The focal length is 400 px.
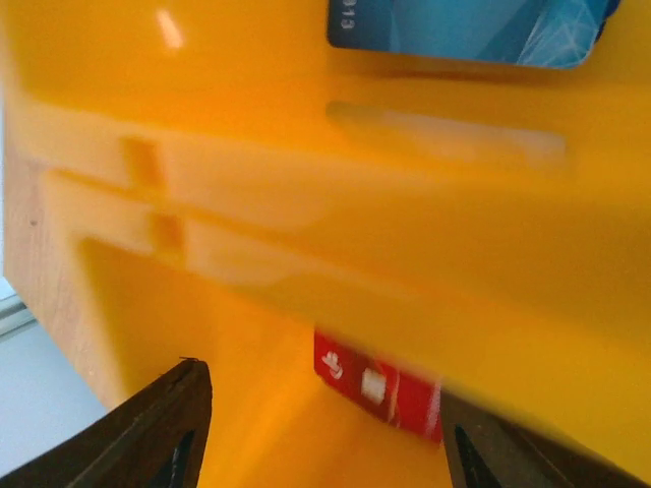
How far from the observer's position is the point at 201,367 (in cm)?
8.7

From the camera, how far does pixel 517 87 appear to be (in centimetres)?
8.2

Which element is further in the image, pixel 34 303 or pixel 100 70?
pixel 34 303

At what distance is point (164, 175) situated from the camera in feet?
0.159

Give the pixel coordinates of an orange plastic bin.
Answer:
(305,203)

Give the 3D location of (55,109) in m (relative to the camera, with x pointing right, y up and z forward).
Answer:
(-0.037, 0.018, 0.055)

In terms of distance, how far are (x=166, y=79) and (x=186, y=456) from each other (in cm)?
7.7

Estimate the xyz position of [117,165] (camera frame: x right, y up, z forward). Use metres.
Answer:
(-0.027, 0.010, 0.053)

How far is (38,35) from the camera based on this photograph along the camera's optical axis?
2.15 inches

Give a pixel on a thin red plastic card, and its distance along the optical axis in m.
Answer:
(376,386), 0.135 m

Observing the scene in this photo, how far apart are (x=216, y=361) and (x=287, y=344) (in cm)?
3.5

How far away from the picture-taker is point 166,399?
3.04 inches

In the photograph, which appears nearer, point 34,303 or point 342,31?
point 342,31

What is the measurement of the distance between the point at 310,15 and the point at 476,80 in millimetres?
38

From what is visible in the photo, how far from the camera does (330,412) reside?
5.80 inches

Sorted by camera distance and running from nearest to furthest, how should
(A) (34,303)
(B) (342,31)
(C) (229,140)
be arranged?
(C) (229,140)
(B) (342,31)
(A) (34,303)

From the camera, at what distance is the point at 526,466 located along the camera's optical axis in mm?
62

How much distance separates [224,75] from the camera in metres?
0.076

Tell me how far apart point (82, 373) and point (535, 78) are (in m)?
0.399
